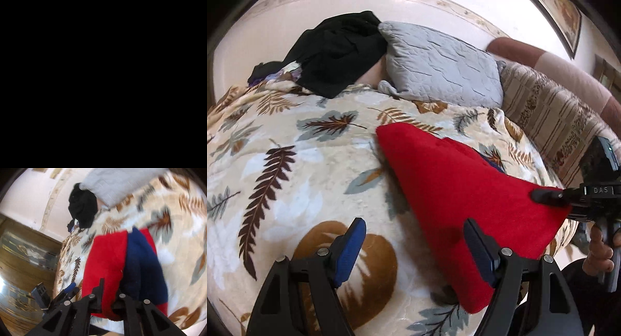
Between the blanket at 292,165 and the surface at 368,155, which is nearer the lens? The nearer one is the blanket at 292,165.
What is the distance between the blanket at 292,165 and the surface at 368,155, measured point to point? approx 5.1 inches
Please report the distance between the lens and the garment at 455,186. Its depth is about 6.0 inches.
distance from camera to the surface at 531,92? Estimated at 19.0 inches.
